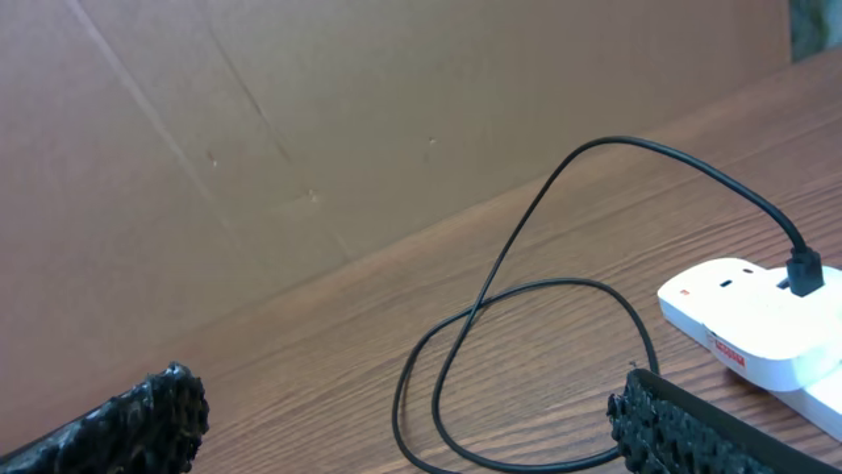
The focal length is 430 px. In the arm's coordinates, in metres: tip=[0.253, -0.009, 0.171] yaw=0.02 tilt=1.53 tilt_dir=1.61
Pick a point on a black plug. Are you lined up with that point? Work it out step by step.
Black plug: pixel (805, 277)
Spot straight below the gripper: below the picture
Error right in the picture ≈ 0.156 m
Error up in the picture ≈ 0.111 m
Picture right, in the arm's axes = (cos(yaw), sin(yaw)) = (cos(0.02), sin(0.02)) = (1.000, 0.020)
Picture up, in the arm's axes = (-sin(yaw), cos(yaw)) = (-0.020, 1.000)
Move = error right × picture right + error up × picture up = 0.156 × (1.000, 0.020) + 0.111 × (-0.020, 1.000) = (0.154, 0.114) m
Target = tip + move = (0.253, -0.009) + (0.154, 0.114) = (0.407, 0.105) m
Distance to move = √(0.154² + 0.114²) = 0.192 m
Lined up (within 0.02 m)? 0.192 ≥ 0.02, so no
